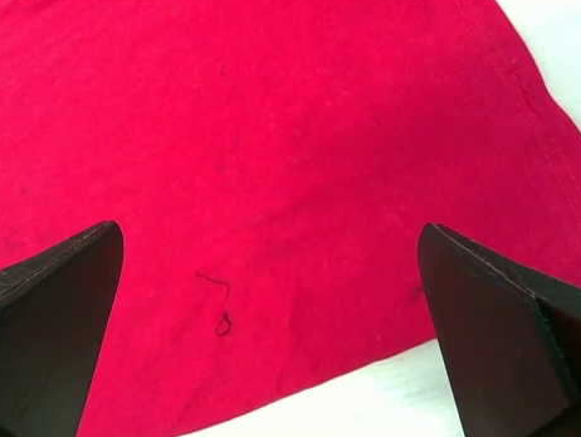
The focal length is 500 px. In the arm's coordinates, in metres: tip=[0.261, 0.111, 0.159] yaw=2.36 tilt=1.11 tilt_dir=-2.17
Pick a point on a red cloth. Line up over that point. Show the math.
Red cloth: pixel (254, 66)
Spot straight below the gripper: (356, 248)
Gap right in the image ≈ -0.067 m
Gap up in the image ≈ 0.125 m
Image right, in the arm's axes = (cos(yaw), sin(yaw)) = (cos(2.36), sin(2.36)) = (-0.710, 0.704)
Image up, in the arm's axes = (-sin(yaw), cos(yaw)) = (-0.704, -0.710)
Move = gap right × image right + gap up × image up = -0.067 × (-0.710, 0.704) + 0.125 × (-0.704, -0.710) = (-0.040, -0.136) m
New position = tip + move = (0.261, 0.111) + (-0.040, -0.136) = (0.221, -0.025) m
Length of the move = √((-0.040)² + (-0.136)²) = 0.142 m
Lined up already (within 0.02 m)? 0.142 ≥ 0.02, so no
